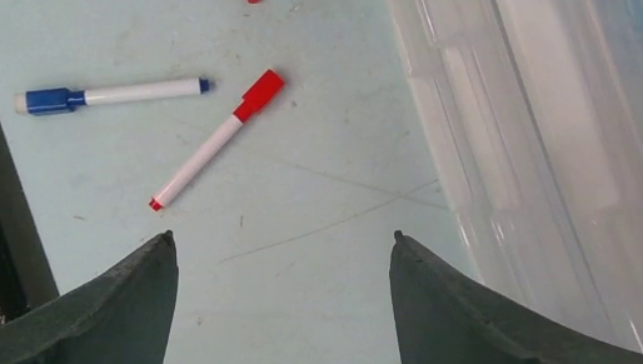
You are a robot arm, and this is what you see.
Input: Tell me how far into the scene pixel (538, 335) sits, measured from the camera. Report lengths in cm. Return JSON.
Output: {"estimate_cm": 8.3}
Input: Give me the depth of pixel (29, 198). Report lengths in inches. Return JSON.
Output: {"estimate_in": 12.0}
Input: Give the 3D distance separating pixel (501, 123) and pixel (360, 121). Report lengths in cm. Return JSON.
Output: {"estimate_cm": 10.1}
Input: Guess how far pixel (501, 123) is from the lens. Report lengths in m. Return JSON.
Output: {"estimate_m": 0.241}
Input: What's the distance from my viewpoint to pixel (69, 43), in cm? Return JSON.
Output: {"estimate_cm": 31.2}
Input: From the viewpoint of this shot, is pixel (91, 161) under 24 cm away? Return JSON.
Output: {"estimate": false}
